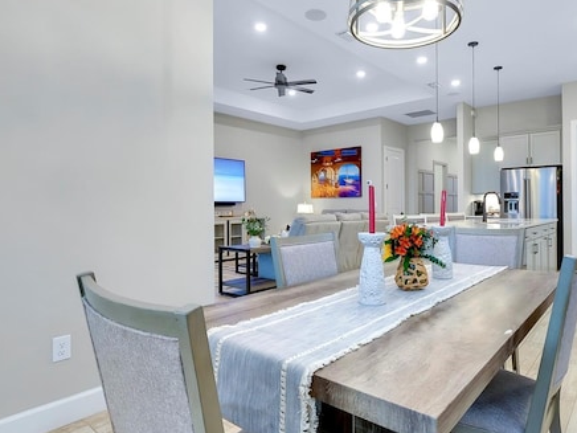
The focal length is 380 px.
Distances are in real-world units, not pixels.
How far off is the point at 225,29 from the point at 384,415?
4.43 metres

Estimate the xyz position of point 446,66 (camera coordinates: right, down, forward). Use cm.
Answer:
(208, -196, 474)

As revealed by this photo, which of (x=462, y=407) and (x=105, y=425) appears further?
(x=105, y=425)

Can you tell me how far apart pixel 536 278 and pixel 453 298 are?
0.60m

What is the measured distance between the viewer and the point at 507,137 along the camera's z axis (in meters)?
5.95

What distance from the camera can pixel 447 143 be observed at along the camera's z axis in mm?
9014

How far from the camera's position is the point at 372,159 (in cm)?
756

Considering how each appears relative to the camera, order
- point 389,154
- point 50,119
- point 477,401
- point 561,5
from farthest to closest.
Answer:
1. point 389,154
2. point 561,5
3. point 50,119
4. point 477,401

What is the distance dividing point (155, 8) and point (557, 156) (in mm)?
5834

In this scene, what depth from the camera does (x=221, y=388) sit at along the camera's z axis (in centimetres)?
101

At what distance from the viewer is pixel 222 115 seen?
7338mm

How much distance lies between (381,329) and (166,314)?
701mm

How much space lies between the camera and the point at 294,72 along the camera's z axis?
18.4ft

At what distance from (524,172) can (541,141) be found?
0.64 m

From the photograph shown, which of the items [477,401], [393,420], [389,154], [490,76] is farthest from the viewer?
[389,154]

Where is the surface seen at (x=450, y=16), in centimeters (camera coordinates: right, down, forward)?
(148, -182, 328)

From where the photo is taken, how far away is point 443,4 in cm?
144

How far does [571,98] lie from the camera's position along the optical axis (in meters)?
5.07

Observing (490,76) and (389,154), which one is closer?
(490,76)

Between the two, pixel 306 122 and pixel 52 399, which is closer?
pixel 52 399

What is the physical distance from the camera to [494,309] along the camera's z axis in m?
1.25

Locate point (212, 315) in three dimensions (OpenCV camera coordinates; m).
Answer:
(-0.24, 0.32, 1.29)

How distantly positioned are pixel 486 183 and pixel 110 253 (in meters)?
5.94
